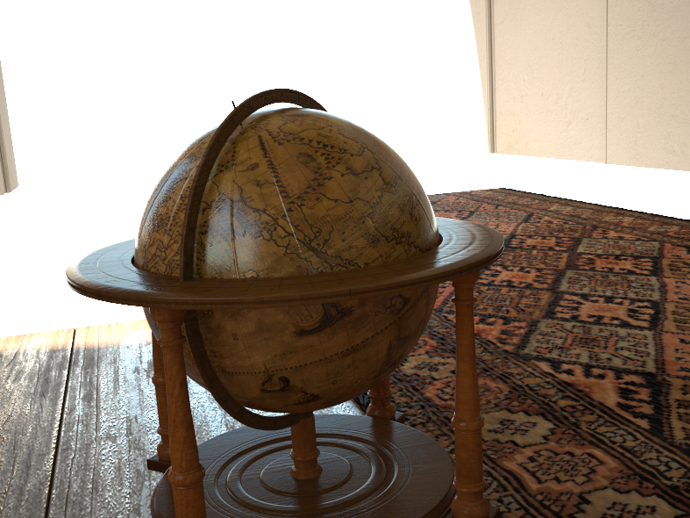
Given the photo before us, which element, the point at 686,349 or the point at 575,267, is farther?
the point at 575,267

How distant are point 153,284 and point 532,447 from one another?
1795 mm

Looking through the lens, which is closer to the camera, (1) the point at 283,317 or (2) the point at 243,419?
(1) the point at 283,317

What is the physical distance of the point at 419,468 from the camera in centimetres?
247

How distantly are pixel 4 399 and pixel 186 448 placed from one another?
2523 millimetres

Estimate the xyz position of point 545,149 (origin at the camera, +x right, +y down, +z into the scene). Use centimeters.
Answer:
(439, -239, 1695)

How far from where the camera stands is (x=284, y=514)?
7.39ft

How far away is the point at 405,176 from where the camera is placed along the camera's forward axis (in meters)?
2.16

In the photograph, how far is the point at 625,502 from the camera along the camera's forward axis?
2.59 m

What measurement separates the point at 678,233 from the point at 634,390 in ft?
13.8

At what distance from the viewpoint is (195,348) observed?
1968 millimetres

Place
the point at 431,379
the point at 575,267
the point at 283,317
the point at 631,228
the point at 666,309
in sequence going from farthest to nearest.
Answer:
the point at 631,228
the point at 575,267
the point at 666,309
the point at 431,379
the point at 283,317

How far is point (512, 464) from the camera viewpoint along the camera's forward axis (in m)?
2.91

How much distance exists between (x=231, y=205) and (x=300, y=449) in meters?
0.90

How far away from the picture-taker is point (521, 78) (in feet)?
57.8

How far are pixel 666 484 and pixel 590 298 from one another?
2603mm

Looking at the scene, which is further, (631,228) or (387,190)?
(631,228)

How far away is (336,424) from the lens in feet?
9.36

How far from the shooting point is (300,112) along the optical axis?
217 centimetres

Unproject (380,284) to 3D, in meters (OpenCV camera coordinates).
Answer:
(0.08, 0.06, 1.78)

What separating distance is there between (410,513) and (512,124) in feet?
55.5

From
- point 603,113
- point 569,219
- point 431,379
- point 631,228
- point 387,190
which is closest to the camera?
point 387,190

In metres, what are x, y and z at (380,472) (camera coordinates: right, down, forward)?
(0.11, 0.68, 2.46)
